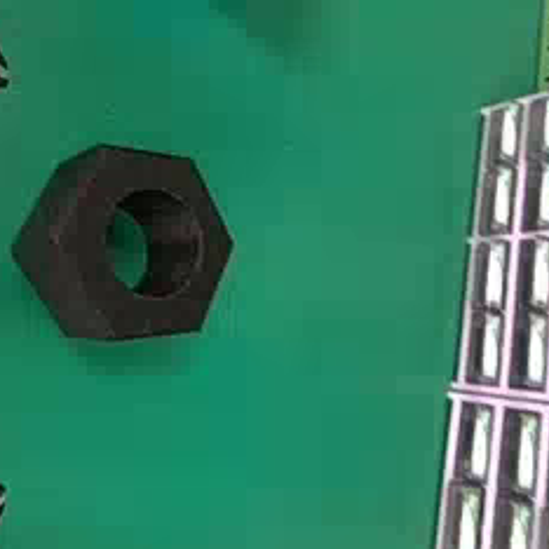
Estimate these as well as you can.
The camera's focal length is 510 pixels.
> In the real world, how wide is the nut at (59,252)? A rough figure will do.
approx. 10cm
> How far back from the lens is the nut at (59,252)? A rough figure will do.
approx. 20cm
